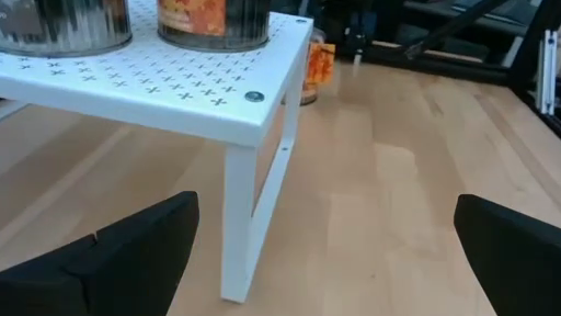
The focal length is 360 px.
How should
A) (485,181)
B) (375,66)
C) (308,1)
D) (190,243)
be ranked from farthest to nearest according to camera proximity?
(375,66)
(308,1)
(485,181)
(190,243)

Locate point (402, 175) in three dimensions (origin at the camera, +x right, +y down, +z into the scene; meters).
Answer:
(0.132, 0.018, 0.378)

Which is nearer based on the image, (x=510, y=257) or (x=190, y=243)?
(x=510, y=257)

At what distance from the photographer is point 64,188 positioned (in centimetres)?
30.3

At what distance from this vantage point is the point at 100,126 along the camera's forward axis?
387mm

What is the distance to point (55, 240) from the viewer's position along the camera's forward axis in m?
0.26

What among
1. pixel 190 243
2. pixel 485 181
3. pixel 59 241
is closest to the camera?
pixel 190 243

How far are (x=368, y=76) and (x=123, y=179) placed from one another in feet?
1.48

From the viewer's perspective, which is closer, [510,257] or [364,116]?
[510,257]

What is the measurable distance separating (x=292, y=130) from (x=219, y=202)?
123 mm

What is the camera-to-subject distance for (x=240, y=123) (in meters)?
0.16

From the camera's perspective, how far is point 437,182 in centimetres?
37.4

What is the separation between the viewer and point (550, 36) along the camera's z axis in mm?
595

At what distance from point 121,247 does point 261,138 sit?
9.7 cm

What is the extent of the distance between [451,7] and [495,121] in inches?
22.62

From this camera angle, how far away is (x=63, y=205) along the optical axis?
0.940ft

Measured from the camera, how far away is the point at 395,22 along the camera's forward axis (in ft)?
3.22

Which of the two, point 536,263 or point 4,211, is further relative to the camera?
point 4,211

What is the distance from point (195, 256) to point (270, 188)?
3.81 inches

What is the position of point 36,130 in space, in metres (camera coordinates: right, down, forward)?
(-0.249, -0.029, 0.367)

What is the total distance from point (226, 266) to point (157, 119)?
0.333ft

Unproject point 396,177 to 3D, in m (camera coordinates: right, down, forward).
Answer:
(0.123, 0.020, 0.373)

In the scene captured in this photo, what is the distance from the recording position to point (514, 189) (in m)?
0.38
